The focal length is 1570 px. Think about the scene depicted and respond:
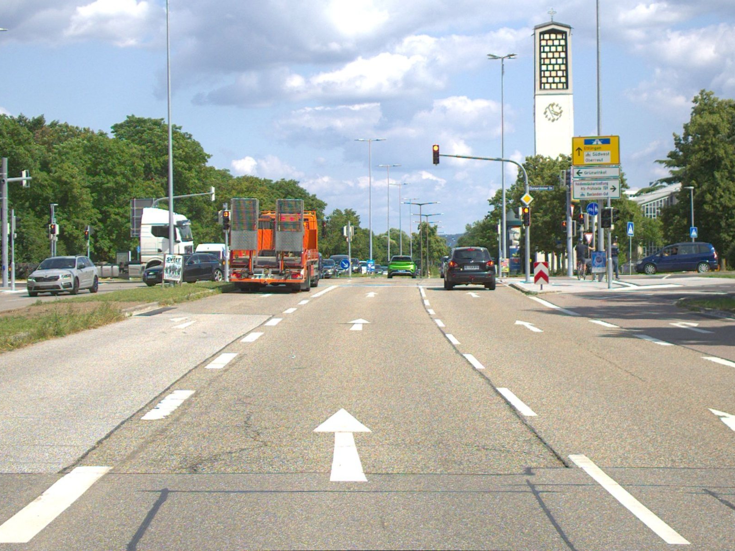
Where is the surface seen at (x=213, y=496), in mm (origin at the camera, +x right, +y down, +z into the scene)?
(-971, 1384, 9926)

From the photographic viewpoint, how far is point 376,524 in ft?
28.9

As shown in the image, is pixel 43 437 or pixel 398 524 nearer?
pixel 398 524

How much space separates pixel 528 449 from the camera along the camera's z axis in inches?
489

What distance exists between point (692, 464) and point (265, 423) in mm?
4251

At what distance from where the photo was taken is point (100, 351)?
23.5m

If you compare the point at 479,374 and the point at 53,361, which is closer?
the point at 479,374

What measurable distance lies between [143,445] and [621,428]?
168 inches

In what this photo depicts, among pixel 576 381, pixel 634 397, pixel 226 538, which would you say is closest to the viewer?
pixel 226 538

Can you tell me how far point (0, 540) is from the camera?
8251mm

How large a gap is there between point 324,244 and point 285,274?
8499 millimetres

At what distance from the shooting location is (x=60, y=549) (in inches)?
317

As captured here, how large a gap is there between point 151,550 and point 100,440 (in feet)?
15.9

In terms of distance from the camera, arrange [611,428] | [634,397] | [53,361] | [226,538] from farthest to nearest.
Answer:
[53,361], [634,397], [611,428], [226,538]

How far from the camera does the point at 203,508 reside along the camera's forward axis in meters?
9.40

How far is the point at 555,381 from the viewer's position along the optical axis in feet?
62.2

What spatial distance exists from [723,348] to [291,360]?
8219mm

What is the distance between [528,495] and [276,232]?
51806mm

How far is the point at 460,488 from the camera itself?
10.2 m

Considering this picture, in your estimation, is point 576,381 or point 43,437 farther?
point 576,381

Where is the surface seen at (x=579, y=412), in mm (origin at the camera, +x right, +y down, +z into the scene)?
(2048, 1314, 15167)

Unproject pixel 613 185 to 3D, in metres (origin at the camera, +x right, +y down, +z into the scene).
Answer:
(10.05, -3.67, 64.29)

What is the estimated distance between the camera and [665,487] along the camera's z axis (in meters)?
10.4
